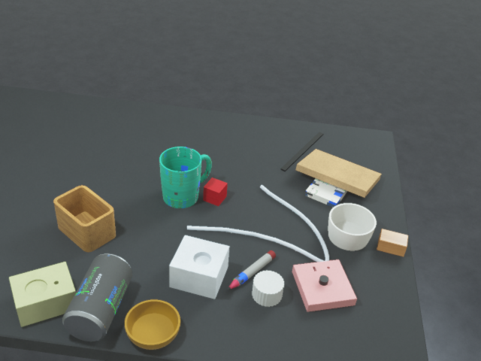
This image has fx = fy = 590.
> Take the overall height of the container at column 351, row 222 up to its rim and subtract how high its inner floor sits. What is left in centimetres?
~3.9 centimeters.
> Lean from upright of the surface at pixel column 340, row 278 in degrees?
~90°.
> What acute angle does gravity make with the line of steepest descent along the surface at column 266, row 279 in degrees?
~90°.
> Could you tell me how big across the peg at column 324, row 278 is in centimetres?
~1.5 centimeters.
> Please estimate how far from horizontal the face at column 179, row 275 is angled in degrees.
~90°.
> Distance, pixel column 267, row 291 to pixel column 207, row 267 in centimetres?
~10.0 centimeters.
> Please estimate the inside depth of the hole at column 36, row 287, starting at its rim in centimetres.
~0.4 centimeters.
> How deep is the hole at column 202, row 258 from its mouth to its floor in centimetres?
~0.9 centimeters.
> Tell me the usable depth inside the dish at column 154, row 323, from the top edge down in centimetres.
~2.1 centimeters.
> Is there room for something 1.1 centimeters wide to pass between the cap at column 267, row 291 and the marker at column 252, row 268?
Yes.
